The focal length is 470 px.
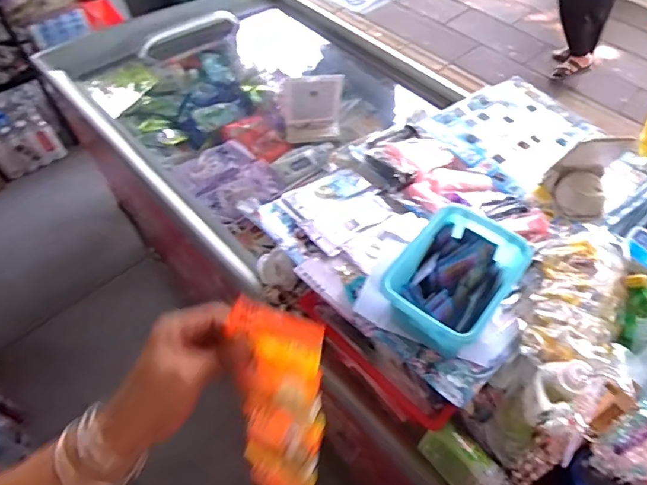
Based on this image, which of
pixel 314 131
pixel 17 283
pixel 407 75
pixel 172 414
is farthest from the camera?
pixel 17 283

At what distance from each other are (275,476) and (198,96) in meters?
1.071

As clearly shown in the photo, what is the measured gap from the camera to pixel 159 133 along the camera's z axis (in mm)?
1240

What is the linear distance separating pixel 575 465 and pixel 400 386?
0.807 ft

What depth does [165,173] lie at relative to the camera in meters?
1.215

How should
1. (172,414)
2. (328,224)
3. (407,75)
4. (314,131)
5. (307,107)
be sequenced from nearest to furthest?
(172,414)
(328,224)
(307,107)
(314,131)
(407,75)

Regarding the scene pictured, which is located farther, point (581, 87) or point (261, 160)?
point (581, 87)

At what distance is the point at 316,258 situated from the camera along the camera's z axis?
29.90 inches

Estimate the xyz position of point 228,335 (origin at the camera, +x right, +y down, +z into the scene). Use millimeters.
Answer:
(-77, 77, 399)

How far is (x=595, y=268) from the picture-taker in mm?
646

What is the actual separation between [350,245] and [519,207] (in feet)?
1.042

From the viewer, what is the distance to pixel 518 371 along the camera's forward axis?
2.205 feet

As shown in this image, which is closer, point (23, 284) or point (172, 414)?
point (172, 414)

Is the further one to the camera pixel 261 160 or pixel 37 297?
pixel 37 297

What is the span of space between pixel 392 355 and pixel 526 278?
0.814ft

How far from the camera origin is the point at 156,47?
4.409 feet

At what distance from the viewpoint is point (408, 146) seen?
3.072 feet

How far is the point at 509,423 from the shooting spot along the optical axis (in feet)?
2.129

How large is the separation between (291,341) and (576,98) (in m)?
2.469

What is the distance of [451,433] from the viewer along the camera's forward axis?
2.051 ft

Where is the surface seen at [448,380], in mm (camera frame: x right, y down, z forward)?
(169, 185, 621)

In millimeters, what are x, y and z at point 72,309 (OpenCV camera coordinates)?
(-837, 226, 1671)

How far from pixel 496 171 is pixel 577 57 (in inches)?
77.00
